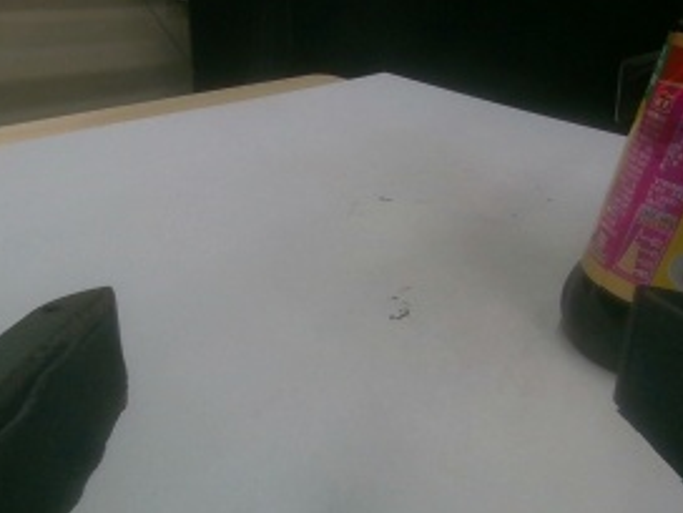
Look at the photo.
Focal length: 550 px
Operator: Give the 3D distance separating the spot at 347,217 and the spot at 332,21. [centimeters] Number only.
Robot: 90.6
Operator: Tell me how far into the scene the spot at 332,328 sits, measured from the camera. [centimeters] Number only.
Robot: 24.3
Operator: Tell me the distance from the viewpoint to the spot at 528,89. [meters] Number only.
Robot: 0.877
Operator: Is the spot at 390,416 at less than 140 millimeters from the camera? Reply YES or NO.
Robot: NO
